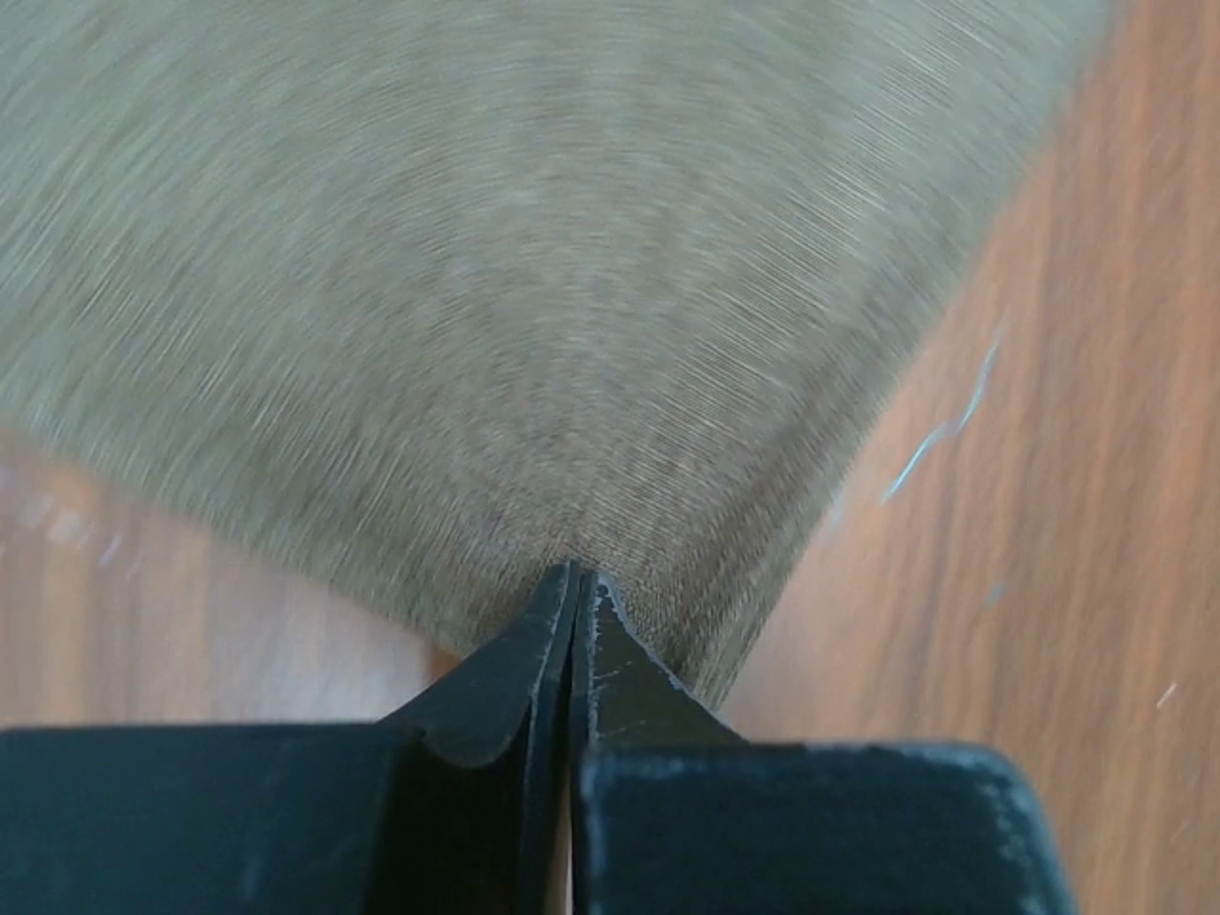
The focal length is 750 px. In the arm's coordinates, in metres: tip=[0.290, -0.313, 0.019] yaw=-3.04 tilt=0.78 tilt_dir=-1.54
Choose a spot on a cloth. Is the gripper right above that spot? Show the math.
Cloth: pixel (443, 296)
Spot straight below the gripper: (580, 582)
Gap right in the picture ≈ -0.026 m
Gap up in the picture ≈ 0.057 m
Picture right, in the arm's axes = (cos(yaw), sin(yaw)) = (cos(-3.04), sin(-3.04)) = (-0.995, -0.101)
Picture up, in the arm's axes = (-sin(yaw), cos(yaw)) = (0.101, -0.995)
Move = gap right × picture right + gap up × picture up = -0.026 × (-0.995, -0.101) + 0.057 × (0.101, -0.995) = (0.032, -0.054) m
Goal = tip + move = (0.290, -0.313) + (0.032, -0.054) = (0.322, -0.367) m
Length of the move = √(0.032² + (-0.054)²) = 0.063 m
Lined up (within 0.02 m)? 0.063 ≥ 0.02, so no
